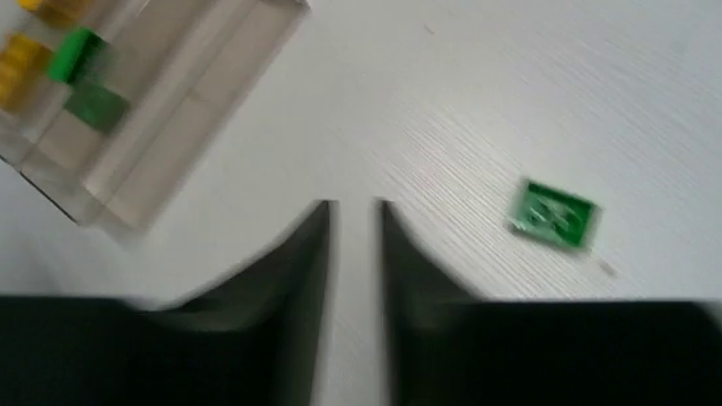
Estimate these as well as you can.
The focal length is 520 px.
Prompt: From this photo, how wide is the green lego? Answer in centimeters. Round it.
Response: approximately 4 centimetres

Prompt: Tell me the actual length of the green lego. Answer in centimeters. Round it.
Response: approximately 5 centimetres

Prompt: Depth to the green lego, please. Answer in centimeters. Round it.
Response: approximately 33 centimetres

